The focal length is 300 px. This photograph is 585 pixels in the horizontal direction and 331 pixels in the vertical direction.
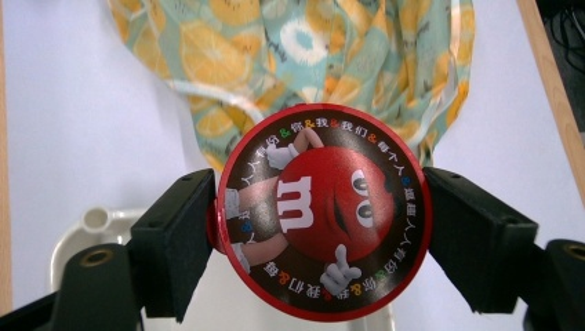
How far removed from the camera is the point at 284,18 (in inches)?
10.12

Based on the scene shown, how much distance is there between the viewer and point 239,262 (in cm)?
8.2

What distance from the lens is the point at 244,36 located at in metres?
0.237

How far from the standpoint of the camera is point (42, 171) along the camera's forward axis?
0.677 feet

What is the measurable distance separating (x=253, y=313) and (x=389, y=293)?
0.545 ft

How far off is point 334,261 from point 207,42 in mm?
170

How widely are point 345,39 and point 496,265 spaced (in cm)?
23.9

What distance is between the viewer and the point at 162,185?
8.81 inches

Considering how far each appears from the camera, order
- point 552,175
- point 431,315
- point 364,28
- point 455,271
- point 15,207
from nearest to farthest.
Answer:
point 455,271
point 15,207
point 431,315
point 364,28
point 552,175

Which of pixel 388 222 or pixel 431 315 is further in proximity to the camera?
pixel 431 315

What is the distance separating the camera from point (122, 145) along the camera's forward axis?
222 mm

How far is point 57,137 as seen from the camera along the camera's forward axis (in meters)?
0.213

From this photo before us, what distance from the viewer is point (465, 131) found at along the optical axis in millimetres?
301

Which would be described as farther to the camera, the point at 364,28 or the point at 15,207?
the point at 364,28

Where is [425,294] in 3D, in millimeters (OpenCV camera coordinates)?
(115, 112, 257)

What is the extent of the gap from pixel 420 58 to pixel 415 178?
0.646 feet

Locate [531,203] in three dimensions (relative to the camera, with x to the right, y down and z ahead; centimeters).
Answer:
(24.5, 3.9, 30.3)

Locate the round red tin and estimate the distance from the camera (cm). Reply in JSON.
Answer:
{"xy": [323, 211], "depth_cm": 8.5}
